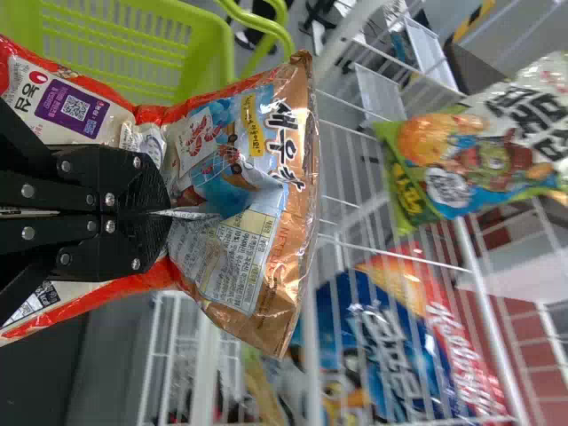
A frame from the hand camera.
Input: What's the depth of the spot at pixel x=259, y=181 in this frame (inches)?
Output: Estimated at 6.2 in.
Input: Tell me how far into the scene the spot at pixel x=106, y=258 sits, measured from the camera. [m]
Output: Estimated at 0.130 m.
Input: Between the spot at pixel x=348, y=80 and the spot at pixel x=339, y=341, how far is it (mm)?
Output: Around 2169 mm, point to point.
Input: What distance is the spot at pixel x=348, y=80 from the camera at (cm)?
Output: Roughly 229.0 cm.
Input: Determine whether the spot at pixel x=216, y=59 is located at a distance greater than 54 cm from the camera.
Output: no
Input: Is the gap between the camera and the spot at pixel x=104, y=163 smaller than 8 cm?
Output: no
